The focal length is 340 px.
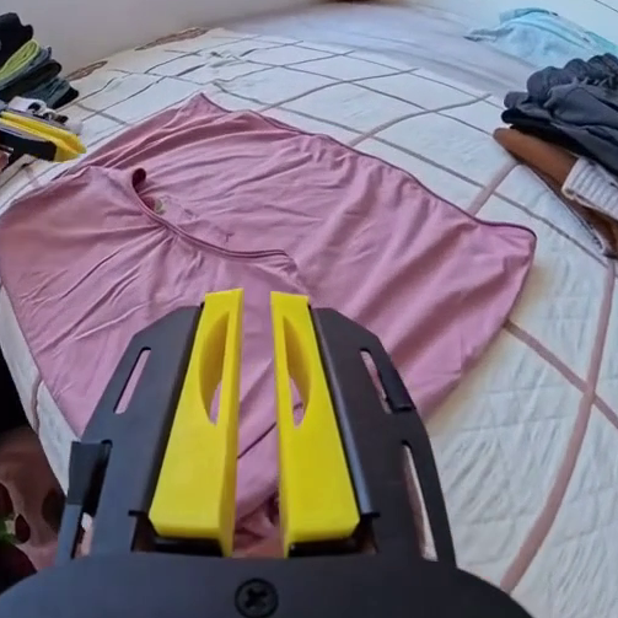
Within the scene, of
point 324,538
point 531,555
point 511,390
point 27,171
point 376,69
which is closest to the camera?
point 324,538

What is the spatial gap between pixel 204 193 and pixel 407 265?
250mm

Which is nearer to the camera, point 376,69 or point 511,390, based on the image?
point 511,390

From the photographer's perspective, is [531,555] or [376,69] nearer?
[531,555]

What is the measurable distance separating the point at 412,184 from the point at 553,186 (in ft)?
0.81

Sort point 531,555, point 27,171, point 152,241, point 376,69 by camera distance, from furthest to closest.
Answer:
point 376,69 > point 27,171 > point 152,241 > point 531,555

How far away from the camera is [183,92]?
2.085ft

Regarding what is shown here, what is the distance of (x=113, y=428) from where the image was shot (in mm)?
68

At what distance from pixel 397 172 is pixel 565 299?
251 mm

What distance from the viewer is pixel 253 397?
0.755ft

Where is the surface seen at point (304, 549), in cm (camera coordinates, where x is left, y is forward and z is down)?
(0.0, 5.7, 4.6)

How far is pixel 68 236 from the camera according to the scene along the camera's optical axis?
0.34 m

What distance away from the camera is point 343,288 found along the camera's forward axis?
1.021 ft

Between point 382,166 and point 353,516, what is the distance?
0.45 m

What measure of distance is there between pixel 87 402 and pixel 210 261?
17.0 cm

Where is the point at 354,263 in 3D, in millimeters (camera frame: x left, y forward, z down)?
(-44, 331, -44)

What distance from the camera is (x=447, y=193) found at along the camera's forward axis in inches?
16.31

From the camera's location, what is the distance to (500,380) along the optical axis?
26.0 cm

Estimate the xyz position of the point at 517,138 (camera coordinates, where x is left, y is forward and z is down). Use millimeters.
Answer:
(-338, 467, -275)

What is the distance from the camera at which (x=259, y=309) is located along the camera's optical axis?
0.906 ft

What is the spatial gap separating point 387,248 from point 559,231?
25.7 centimetres

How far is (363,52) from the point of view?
0.84 m

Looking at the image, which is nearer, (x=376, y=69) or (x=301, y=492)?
(x=301, y=492)
